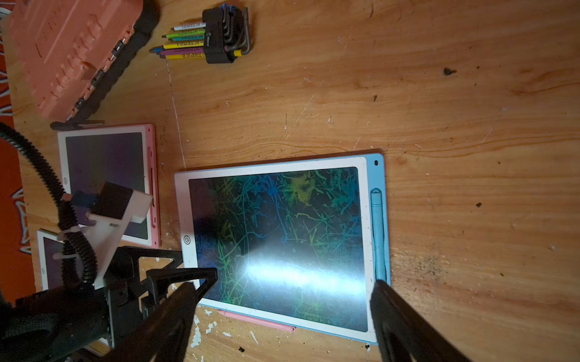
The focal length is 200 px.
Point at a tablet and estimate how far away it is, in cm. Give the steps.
Position in the image: (275, 223)
Endpoints: (278, 162), (292, 325)
Span in pixels = sqrt((292 - 278)**2 + (325 - 162)**2) = 164 px
Physical span ~ 18.9 cm
Depth = focal length * physical span / span in pixels = 200 * 18.9 / 164 = 23.0 cm
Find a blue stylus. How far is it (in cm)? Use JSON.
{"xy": [375, 192], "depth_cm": 20.2}
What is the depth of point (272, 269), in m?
0.256
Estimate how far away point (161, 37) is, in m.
0.299
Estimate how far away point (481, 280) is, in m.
0.178
